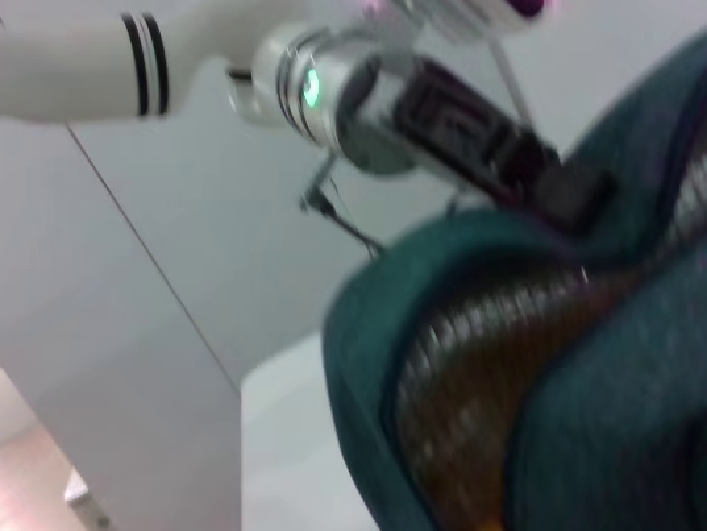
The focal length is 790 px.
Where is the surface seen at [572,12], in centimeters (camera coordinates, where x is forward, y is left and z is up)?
(107.4, -29.4, 34.0)

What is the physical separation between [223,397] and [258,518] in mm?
1185

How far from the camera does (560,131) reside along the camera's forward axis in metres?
1.347

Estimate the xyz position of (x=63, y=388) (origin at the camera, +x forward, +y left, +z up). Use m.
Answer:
(1.642, 0.587, -0.248)

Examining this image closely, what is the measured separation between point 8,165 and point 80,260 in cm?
21.9

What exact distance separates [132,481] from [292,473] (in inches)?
50.29

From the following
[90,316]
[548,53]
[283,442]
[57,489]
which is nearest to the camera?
[283,442]

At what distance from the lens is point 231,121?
154.1 centimetres

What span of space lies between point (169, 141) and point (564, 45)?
2.526 ft

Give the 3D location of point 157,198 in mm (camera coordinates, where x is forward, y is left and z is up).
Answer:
(1569, 382, 131)

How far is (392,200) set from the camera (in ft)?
5.196

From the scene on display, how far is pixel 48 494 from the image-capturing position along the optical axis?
2.716 metres

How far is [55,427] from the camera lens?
1.663 meters

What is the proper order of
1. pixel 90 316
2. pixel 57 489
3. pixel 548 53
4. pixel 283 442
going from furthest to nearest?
pixel 57 489 > pixel 90 316 > pixel 548 53 > pixel 283 442

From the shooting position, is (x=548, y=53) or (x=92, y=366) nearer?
(x=548, y=53)

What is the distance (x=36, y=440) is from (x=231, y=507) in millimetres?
1854

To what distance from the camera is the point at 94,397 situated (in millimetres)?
1651

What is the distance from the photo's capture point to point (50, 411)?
1653mm

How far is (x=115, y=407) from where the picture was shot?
1659 millimetres

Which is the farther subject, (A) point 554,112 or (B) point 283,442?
(A) point 554,112

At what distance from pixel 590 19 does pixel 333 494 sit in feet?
2.547

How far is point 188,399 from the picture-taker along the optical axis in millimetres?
1665
